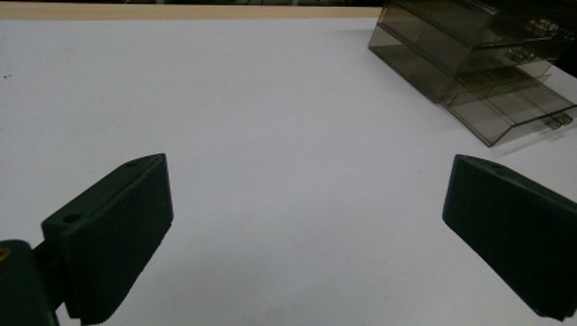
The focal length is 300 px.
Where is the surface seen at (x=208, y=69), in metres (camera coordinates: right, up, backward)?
(-0.080, 0.094, -0.297)

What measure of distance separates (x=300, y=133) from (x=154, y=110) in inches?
4.85

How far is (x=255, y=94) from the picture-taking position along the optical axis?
0.933ft

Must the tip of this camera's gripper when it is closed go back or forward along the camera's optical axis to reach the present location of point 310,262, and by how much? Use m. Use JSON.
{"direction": "forward", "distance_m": 0.069}

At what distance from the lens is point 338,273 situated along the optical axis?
17.9 centimetres

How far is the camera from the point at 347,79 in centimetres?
33.7

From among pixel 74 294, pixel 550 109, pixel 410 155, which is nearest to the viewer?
pixel 74 294

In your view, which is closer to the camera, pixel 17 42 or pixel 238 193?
pixel 238 193

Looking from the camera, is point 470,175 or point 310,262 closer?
point 470,175

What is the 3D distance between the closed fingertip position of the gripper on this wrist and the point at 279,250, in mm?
89

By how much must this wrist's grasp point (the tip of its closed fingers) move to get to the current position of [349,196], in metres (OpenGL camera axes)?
(0.036, -0.023, -0.111)

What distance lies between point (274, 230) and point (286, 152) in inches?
2.82

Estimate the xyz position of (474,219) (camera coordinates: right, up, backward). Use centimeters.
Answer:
(5.6, -1.7, -8.8)

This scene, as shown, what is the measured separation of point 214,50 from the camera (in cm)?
32.4

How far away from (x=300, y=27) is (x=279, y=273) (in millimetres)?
344

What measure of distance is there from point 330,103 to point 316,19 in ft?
0.677

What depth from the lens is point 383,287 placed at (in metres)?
0.179

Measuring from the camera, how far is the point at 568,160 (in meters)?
0.312

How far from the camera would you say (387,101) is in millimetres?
322

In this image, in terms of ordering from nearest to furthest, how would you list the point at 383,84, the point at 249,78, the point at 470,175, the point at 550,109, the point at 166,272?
the point at 470,175, the point at 166,272, the point at 249,78, the point at 383,84, the point at 550,109

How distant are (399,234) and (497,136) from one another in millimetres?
189

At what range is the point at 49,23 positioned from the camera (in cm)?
29.9

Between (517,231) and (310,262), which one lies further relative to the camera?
(310,262)

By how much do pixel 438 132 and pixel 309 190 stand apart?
169 mm

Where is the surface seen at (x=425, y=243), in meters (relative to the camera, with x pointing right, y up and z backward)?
(0.096, -0.057, -0.206)

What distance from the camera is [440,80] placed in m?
0.330

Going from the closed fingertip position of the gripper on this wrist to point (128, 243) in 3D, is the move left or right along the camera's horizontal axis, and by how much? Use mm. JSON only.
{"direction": "left", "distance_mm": 49}
